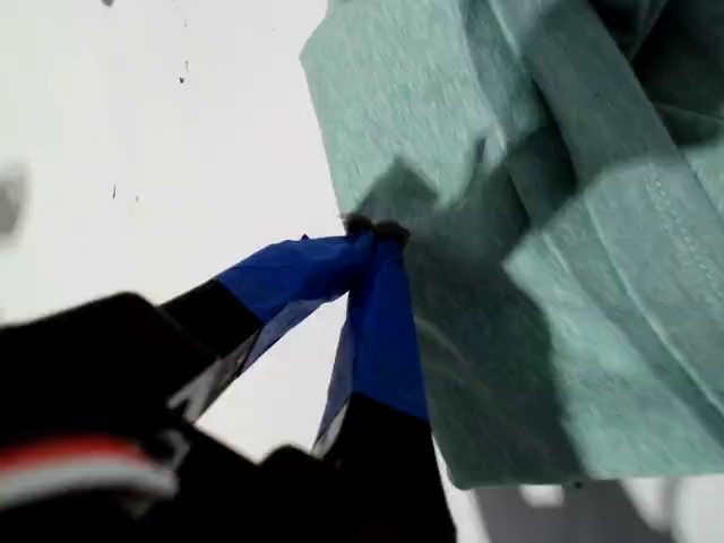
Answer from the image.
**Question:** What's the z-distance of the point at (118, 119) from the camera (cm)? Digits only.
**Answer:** 30

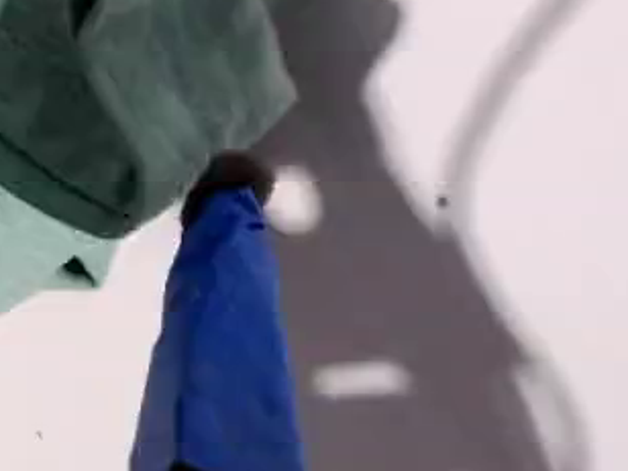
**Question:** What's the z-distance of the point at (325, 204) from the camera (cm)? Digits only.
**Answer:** 23

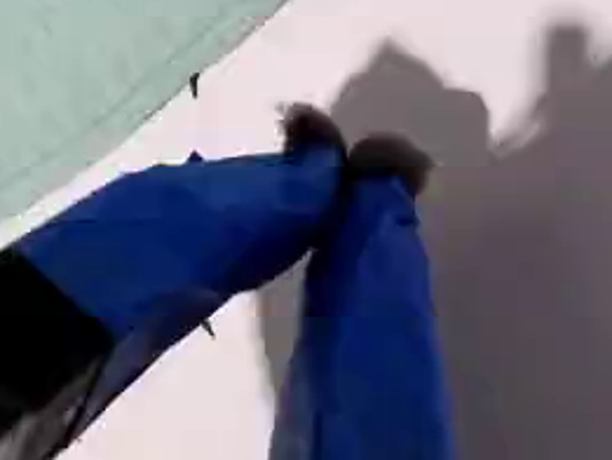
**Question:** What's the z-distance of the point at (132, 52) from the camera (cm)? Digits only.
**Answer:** 22

